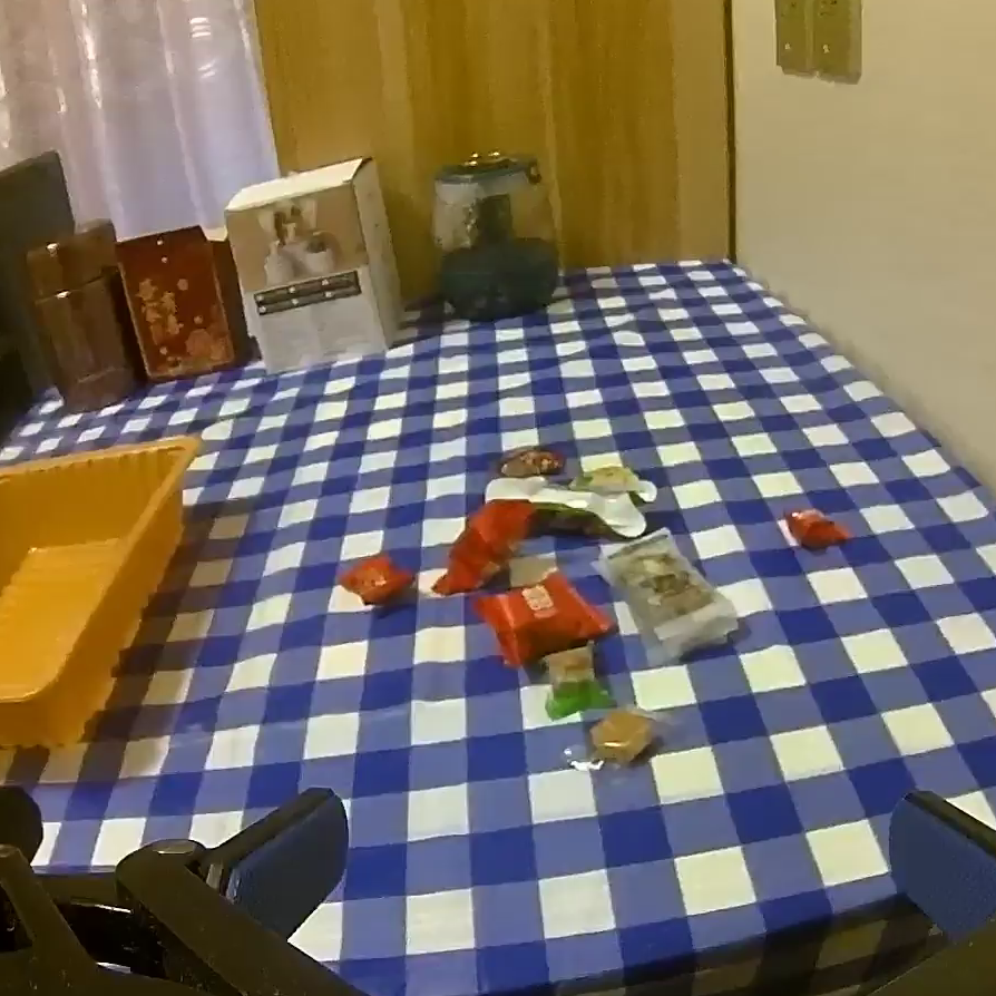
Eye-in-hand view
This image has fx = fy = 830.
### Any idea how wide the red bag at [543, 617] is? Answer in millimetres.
approximately 36 millimeters

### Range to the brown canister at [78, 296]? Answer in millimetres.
approximately 703 millimeters

